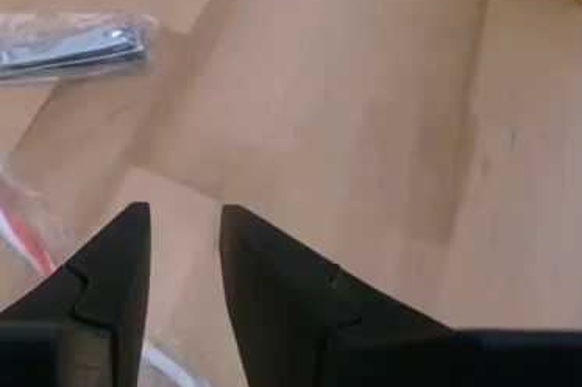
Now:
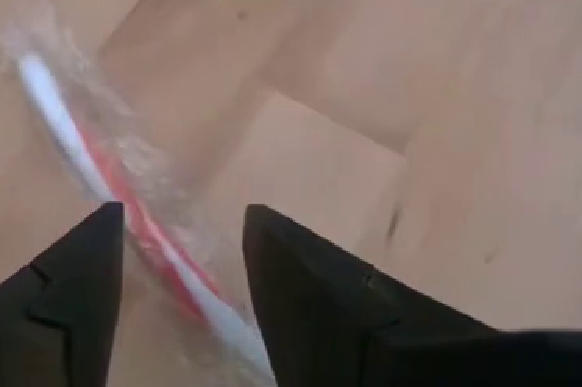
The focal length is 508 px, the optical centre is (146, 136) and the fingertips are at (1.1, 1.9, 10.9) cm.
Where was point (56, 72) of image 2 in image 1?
out of view
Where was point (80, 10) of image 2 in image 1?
out of view
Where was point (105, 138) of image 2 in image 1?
[20, 214]
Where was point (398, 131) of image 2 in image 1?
[218, 185]
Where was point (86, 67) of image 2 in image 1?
[3, 166]
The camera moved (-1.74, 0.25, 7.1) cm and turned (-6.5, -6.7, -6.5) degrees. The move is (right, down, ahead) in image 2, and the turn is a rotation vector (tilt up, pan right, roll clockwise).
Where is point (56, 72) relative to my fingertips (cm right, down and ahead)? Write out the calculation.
In image 1: out of view, so can't triangulate
Depth ≈ 15.5 cm
Right of the camera = (x - centre x) · depth / focal length = (56 - 146) · 15.5 / 508 = -2.7 cm
Down from the camera = (y - centre y) · depth / focal length = (72 - 136) · 15.5 / 508 = -2.0 cm
From the fingertips = (right, down, depth) - fingertips = (-2.7, -2.0, 15.5) - (1.1, 1.9, 10.9) = (-3.8, -3.9, 4.6) cm
If I closed now, would that point be between the fingertips? no
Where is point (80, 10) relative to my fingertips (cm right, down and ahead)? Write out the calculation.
In image 1: out of view, so can't triangulate
Depth ≈ 16.4 cm
Right of the camera = (x - centre x) · depth / focal length = (80 - 146) · 16.4 / 508 = -2.1 cm
Down from the camera = (y - centre y) · depth / focal length = (10 - 136) · 16.4 / 508 = -4.1 cm
From the fingertips = (right, down, depth) - fingertips = (-2.1, -4.1, 16.4) - (1.1, 1.9, 10.9) = (-3.2, -6.0, 5.5) cm
If I closed now, would that point be between the fingertips? no
